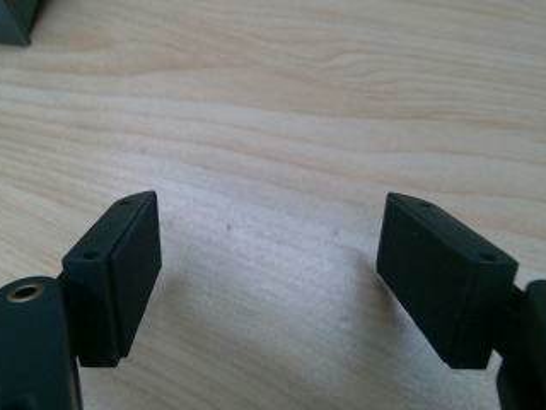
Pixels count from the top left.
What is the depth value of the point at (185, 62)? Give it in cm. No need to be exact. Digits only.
16

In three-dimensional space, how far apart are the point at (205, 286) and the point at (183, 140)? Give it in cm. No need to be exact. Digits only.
6

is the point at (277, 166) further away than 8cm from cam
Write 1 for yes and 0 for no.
1

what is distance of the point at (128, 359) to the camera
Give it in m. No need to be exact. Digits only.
0.10

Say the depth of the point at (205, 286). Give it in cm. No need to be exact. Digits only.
11

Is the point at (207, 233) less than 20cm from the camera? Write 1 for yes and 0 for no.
1

